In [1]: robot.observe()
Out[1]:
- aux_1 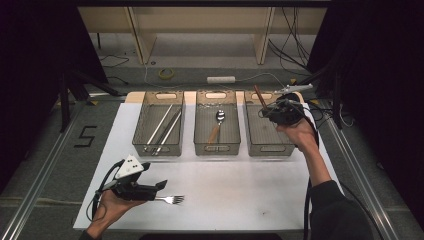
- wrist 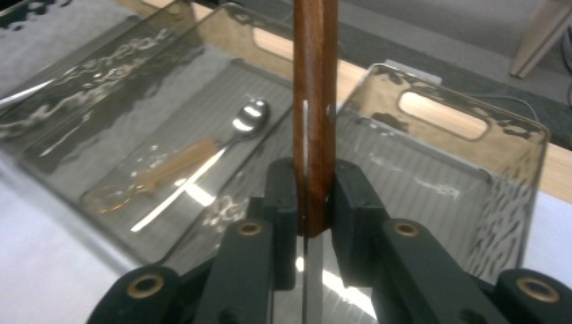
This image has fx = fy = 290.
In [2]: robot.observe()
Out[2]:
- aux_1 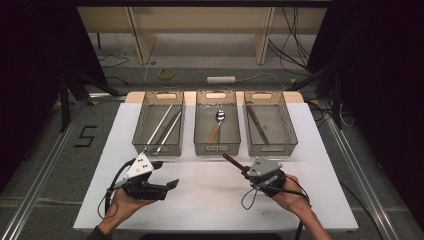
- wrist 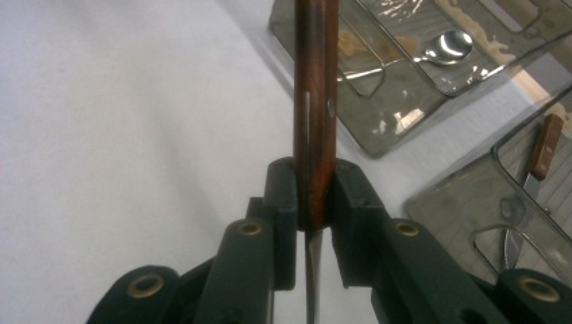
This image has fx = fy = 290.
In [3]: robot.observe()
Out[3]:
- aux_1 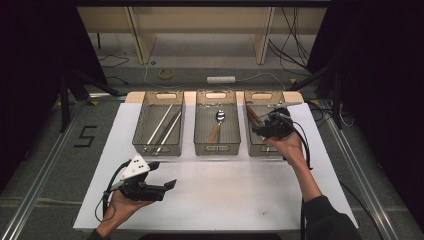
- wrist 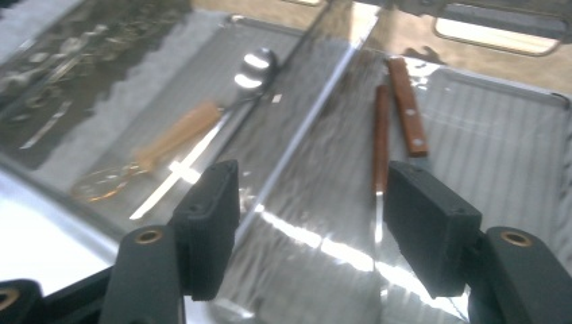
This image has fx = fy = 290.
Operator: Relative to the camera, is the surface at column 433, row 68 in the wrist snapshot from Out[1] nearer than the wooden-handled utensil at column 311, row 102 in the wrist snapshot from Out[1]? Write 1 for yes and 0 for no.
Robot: 0
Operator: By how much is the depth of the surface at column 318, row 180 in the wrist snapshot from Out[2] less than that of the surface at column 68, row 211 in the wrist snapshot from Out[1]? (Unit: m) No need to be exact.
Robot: 0.19 m
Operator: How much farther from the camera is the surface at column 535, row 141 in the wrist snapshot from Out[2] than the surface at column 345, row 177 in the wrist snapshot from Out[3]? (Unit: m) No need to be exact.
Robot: 0.07 m
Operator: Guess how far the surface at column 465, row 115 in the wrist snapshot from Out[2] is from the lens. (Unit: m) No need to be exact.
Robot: 0.28 m
